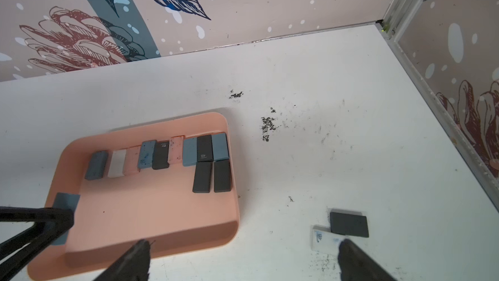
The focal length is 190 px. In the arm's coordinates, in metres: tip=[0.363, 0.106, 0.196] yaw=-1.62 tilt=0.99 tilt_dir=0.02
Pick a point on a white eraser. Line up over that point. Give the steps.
White eraser: at (323, 239)
Where the gripper would land: (260, 256)
Offset right in the image ≈ 0.083 m
Offset up in the image ≈ 0.018 m
Image right, in the arm's axes = (cos(yaw), sin(yaw)) = (cos(-1.62), sin(-1.62)) = (-0.049, -0.999)
Image up, in the arm's axes = (-sin(yaw), cos(yaw)) = (0.999, -0.049)
Move = offset right × image right + offset up × image up = 0.083 × (-0.049, -0.999) + 0.018 × (0.999, -0.049) = (0.014, -0.084) m
Target = tip + move = (0.363, 0.106) + (0.014, -0.084) = (0.377, 0.022) m
Length of the move = √(0.014² + (-0.084)²) = 0.085 m
Already lined up (within 0.02 m)? 0.085 ≥ 0.02, so no
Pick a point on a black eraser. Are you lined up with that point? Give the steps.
Black eraser: at (349, 224)
Where the gripper would land: (260, 256)
Offset right in the image ≈ 0.120 m
Offset up in the image ≈ 0.035 m
Image right, in the arm's axes = (cos(yaw), sin(yaw)) = (cos(-1.62), sin(-1.62)) = (-0.049, -0.999)
Image up, in the arm's axes = (-sin(yaw), cos(yaw)) = (0.999, -0.049)
Move = offset right × image right + offset up × image up = 0.120 × (-0.049, -0.999) + 0.035 × (0.999, -0.049) = (0.029, -0.122) m
Target = tip + move = (0.363, 0.106) + (0.029, -0.122) = (0.392, -0.016) m
Length of the move = √(0.029² + (-0.122)²) = 0.125 m
Lined up (within 0.02 m)? 0.125 ≥ 0.02, so no
